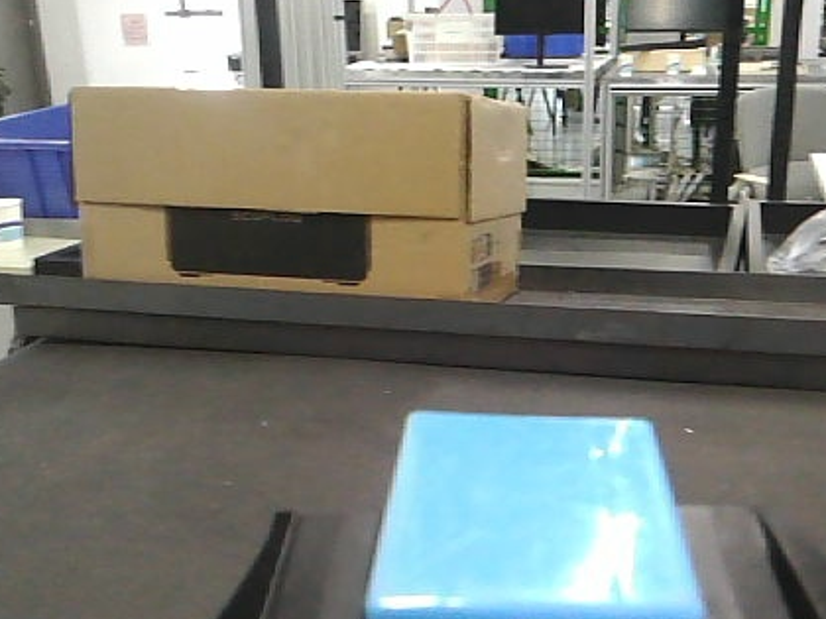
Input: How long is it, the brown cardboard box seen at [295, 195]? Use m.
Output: I'd put the brown cardboard box seen at [295, 195] at 0.499 meters.
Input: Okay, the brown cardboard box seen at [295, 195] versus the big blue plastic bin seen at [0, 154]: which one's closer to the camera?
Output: I'd say the brown cardboard box.
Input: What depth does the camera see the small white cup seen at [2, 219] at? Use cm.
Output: Roughly 166.7 centimeters.
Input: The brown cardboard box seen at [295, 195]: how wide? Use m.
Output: Roughly 0.211 meters.
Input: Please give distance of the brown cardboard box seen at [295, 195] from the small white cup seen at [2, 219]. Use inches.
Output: About 35.5 inches.
